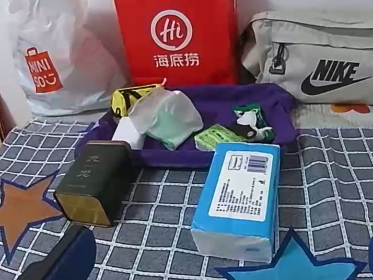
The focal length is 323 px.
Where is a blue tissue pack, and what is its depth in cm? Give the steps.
Pixel: (239, 198)
Edge pixels: (199, 200), (277, 203)
Apparent size = sqrt((277 - 199)**2 + (203 - 200)**2) = 78 px
Actual size ~ 9.2 cm
Depth = focal length * actual size / apparent size = 323 * 9.2 / 78 = 38.1 cm
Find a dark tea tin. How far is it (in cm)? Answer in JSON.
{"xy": [93, 183], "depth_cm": 39.6}
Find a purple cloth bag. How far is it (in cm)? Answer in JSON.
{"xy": [216, 115], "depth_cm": 61.7}
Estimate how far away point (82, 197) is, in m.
0.38
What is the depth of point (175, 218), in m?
0.42
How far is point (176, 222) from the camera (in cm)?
41.9
